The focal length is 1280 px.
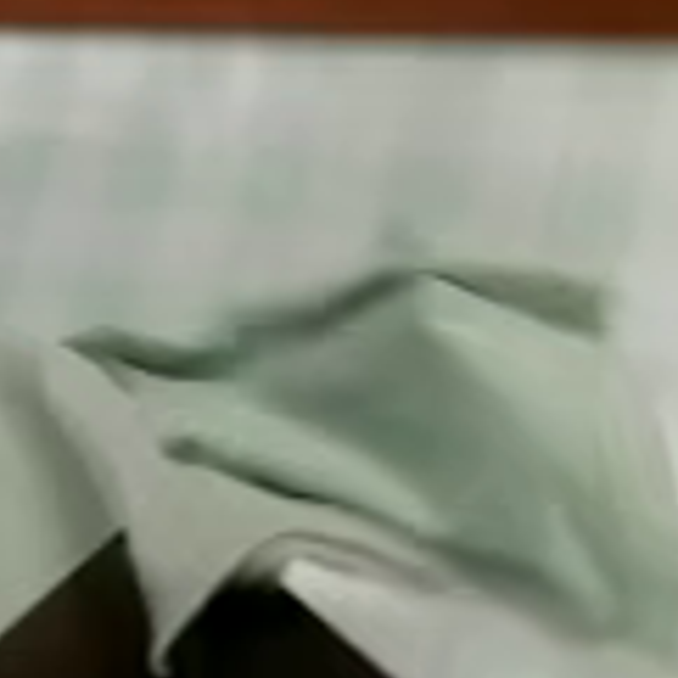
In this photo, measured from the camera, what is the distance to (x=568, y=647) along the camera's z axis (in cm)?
52.7

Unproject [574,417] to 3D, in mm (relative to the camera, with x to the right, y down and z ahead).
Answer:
(95, 32, 544)

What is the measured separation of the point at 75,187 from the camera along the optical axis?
2.119ft

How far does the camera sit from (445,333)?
0.56 m

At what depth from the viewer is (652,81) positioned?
22.38 inches

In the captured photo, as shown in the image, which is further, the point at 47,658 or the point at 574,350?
the point at 574,350

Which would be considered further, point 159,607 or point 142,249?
point 142,249

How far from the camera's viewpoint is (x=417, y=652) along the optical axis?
0.54m

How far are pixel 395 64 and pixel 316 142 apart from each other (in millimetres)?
51

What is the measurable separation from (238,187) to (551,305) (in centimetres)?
15.9

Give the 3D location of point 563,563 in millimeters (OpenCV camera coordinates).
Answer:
(88, 89, 531)

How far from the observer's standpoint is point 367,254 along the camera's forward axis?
589 millimetres

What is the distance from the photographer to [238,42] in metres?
0.64

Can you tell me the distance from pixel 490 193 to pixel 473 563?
6.33 inches

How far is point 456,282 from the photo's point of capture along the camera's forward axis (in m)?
0.57

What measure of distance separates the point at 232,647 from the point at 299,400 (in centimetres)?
43.1

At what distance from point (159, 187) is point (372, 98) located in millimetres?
113

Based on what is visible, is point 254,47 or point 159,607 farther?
point 254,47

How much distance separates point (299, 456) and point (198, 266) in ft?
0.36

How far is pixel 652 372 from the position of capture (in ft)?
1.78

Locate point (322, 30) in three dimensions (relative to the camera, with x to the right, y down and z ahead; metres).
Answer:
(-0.008, -0.151, 0.628)
